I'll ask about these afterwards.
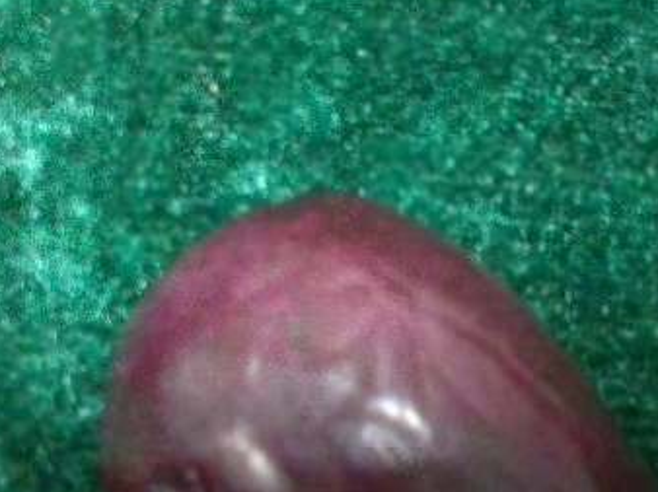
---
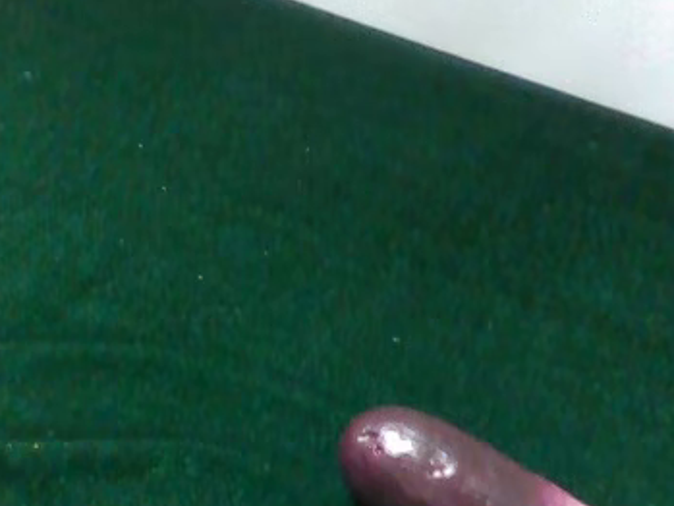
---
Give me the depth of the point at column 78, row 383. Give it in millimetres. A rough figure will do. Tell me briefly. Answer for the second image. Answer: Roughly 520 millimetres.
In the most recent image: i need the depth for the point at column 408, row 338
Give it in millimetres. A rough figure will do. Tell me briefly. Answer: Estimated at 555 millimetres.
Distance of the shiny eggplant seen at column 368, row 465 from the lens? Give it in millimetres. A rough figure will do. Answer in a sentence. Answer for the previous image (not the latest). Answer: I'd say 91 millimetres.
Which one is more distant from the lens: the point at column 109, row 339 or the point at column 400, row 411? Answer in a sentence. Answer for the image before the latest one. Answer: The point at column 109, row 339 is more distant.
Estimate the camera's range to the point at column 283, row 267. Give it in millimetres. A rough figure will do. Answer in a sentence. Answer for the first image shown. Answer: It's 97 millimetres away.
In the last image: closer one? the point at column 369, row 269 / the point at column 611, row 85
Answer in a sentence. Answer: That would be the point at column 369, row 269.
